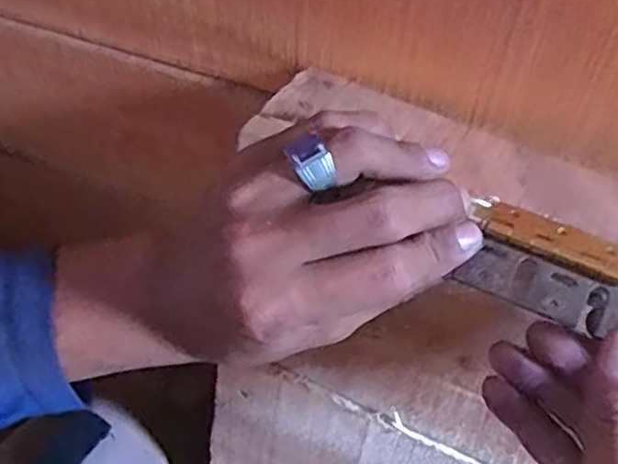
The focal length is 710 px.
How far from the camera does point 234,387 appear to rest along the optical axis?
0.38m

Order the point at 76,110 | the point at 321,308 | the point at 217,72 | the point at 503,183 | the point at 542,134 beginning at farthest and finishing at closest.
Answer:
the point at 76,110, the point at 217,72, the point at 542,134, the point at 503,183, the point at 321,308

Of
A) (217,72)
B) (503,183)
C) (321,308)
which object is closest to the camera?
(321,308)

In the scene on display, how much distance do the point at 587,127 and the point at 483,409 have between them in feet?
0.43

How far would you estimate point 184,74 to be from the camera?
35.2cm

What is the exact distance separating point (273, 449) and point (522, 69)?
0.25m

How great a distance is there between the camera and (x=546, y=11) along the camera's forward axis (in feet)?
0.85

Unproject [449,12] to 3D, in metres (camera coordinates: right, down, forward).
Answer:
(0.056, -0.087, 0.276)

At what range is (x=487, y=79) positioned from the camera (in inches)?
11.60

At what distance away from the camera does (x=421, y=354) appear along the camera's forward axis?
0.31m

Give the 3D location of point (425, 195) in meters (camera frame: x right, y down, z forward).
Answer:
(0.039, -0.012, 0.232)

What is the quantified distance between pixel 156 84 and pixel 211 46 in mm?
45

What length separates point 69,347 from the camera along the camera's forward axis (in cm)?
28.9

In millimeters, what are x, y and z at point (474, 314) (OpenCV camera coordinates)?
(67, 33, 281)

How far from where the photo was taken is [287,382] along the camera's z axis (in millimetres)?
357

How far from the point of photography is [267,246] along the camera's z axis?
22.9 cm

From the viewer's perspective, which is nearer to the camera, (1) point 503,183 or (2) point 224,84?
(1) point 503,183

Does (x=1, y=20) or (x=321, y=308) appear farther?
(x=1, y=20)

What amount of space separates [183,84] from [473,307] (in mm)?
182

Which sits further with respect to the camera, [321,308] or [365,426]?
[365,426]

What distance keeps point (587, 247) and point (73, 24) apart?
0.868 feet

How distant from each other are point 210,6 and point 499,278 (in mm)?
174

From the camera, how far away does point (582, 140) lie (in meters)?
0.30
